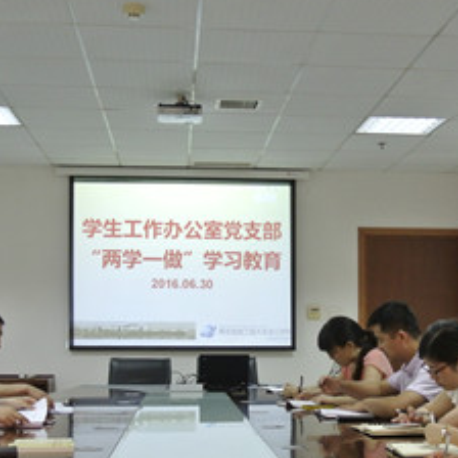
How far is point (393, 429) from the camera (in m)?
3.487
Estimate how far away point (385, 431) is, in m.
3.487
